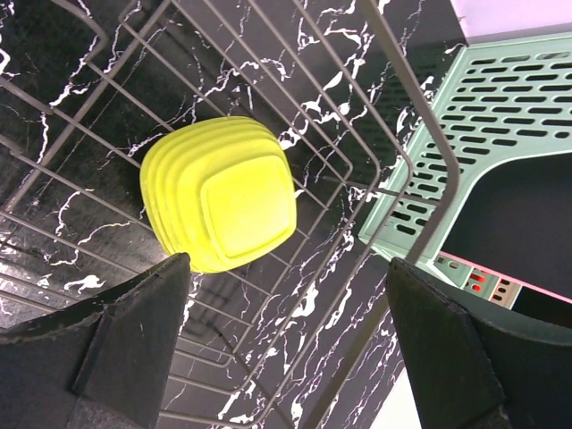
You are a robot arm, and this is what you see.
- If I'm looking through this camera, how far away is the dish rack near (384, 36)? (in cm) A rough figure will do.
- 18 centimeters.
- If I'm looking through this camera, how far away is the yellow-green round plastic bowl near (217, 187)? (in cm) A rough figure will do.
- 20 centimeters.
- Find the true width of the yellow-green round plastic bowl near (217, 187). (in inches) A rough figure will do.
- 4 inches.
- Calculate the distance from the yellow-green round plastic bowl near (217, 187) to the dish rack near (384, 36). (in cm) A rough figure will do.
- 12 centimeters.
